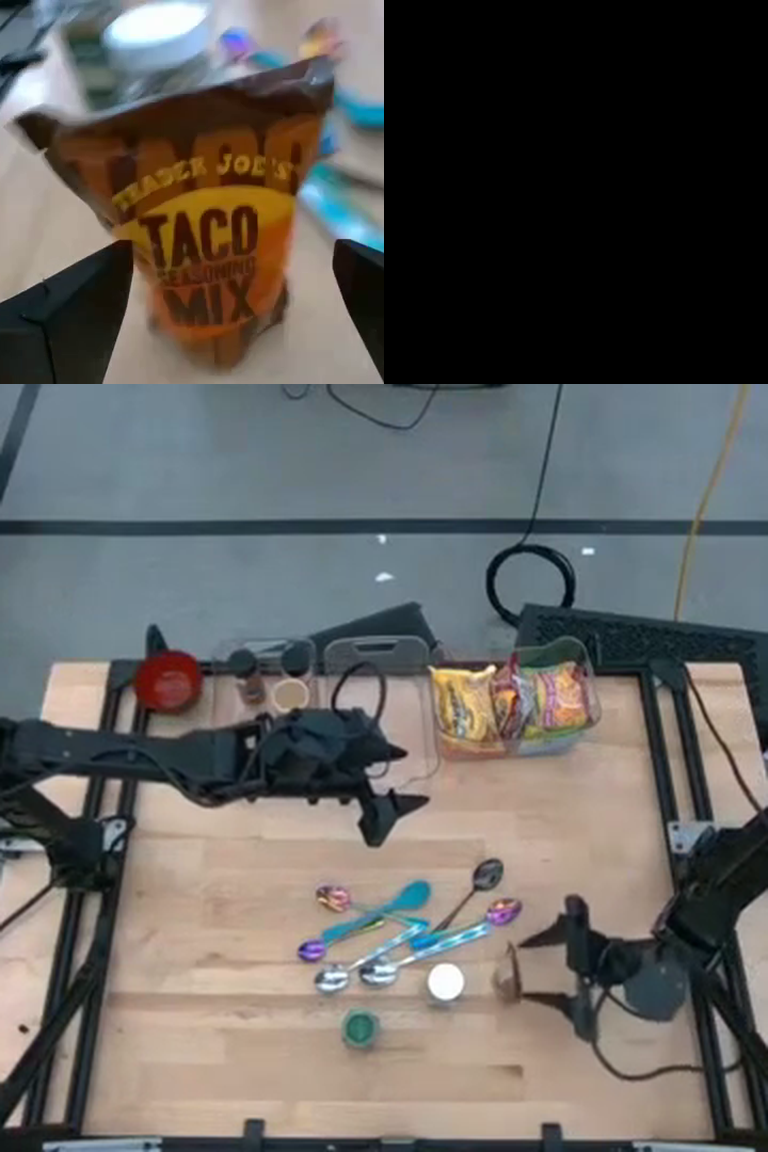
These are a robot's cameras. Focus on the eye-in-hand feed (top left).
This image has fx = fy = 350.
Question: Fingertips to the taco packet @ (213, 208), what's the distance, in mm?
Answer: Roughly 22mm.

